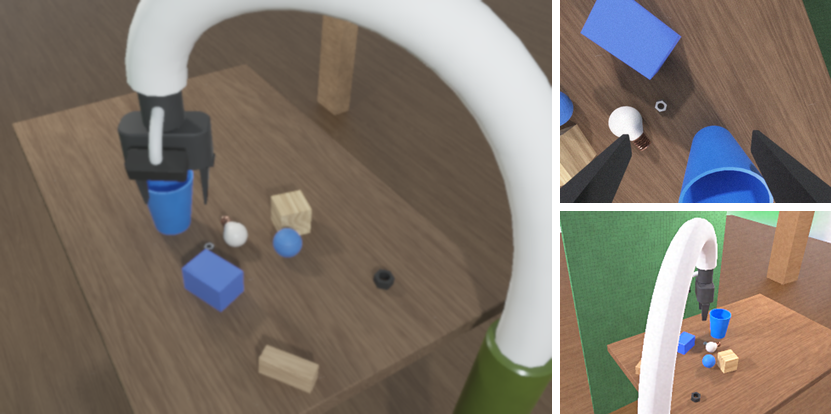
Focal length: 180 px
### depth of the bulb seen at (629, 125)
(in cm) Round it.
19 cm

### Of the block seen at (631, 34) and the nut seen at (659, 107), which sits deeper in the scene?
The nut

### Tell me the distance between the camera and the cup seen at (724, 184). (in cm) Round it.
21 cm

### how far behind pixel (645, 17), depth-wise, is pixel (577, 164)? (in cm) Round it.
6 cm

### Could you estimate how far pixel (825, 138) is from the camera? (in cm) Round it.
24 cm

